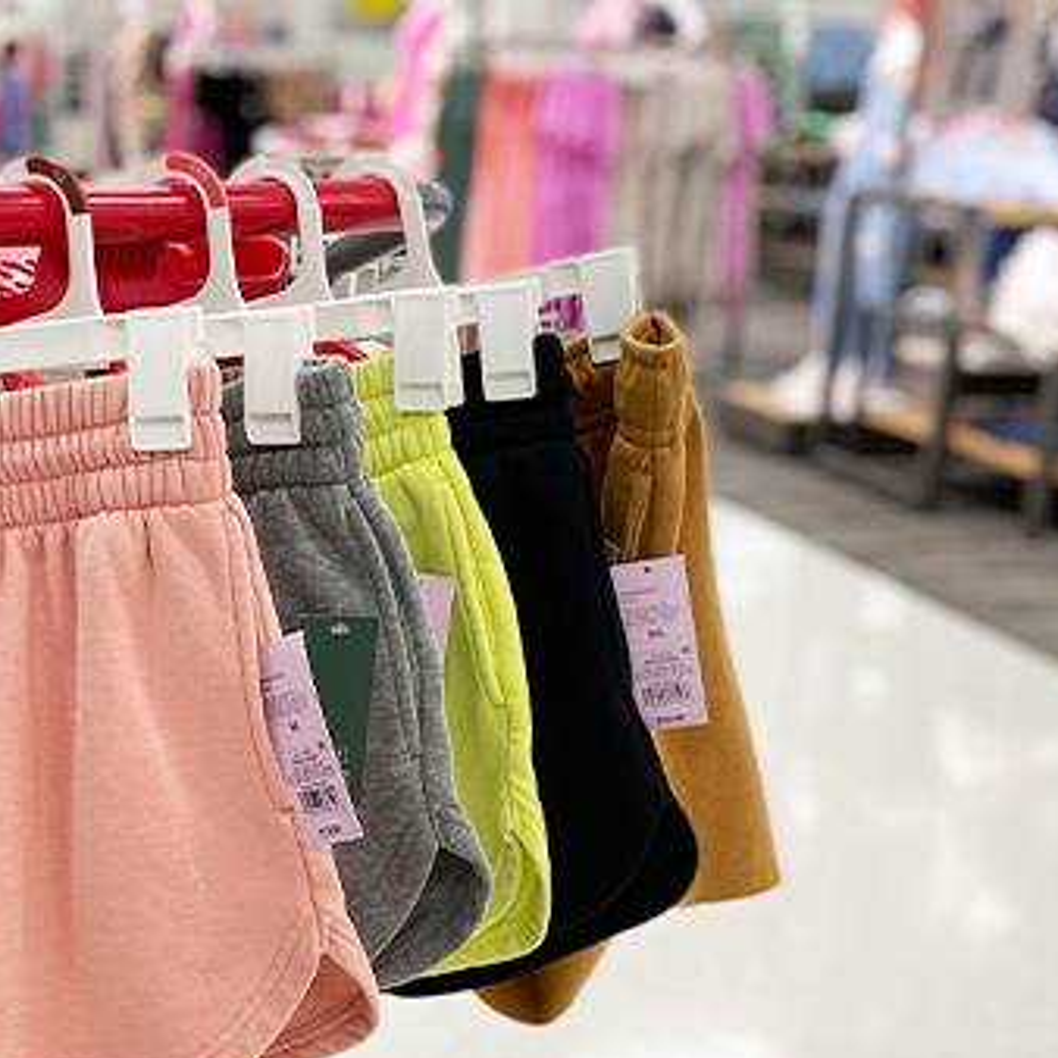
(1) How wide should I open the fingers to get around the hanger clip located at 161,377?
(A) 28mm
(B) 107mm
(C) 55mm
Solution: A
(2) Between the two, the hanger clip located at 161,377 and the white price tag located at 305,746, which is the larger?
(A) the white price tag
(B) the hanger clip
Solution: A
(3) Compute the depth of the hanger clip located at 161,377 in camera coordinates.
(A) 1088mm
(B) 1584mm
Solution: A
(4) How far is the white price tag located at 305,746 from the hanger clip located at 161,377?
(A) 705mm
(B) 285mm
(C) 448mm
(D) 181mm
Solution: D
